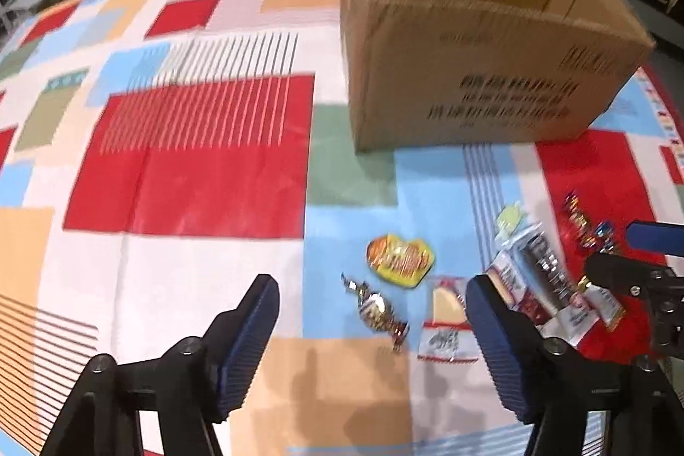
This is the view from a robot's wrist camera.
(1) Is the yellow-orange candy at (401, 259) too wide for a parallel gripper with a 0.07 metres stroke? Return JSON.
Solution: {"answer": false}
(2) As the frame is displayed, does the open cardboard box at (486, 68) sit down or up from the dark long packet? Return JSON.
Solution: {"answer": "up"}
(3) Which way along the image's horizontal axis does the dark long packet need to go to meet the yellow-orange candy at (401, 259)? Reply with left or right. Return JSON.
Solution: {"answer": "left"}
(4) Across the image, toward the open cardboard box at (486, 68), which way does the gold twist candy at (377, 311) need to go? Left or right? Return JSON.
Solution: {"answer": "right"}
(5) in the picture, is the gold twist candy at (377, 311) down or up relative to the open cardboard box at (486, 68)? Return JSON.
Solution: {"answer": "down"}
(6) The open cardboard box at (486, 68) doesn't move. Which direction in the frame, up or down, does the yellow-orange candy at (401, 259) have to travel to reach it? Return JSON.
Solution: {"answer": "up"}
